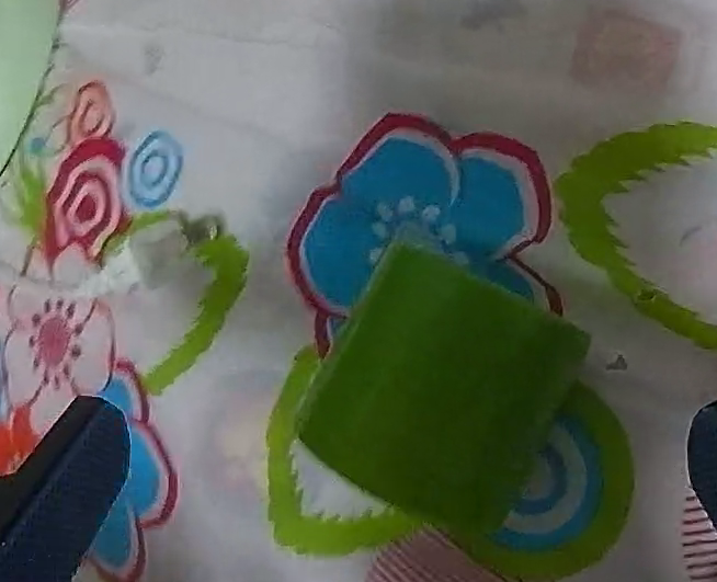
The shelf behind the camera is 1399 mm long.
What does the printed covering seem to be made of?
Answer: It seems to be a thin, flexible sheet, such as plastic or cloth.
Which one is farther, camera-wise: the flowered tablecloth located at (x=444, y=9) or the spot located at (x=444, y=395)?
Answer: The flowered tablecloth.
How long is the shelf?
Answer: 1399 mm
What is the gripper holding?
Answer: The gripper doesn't appear to be holding anything, as its fingers are apart with nothing between them in their grasp.
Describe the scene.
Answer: A green block sits on a white covering printed with colourful flowers, leaf-like outlines and swirls. Two dark gripper fingers show at the lower left and right edges. Part of a pale green object is visible in the top left corner.
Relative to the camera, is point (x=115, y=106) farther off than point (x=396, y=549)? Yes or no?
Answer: Yes.
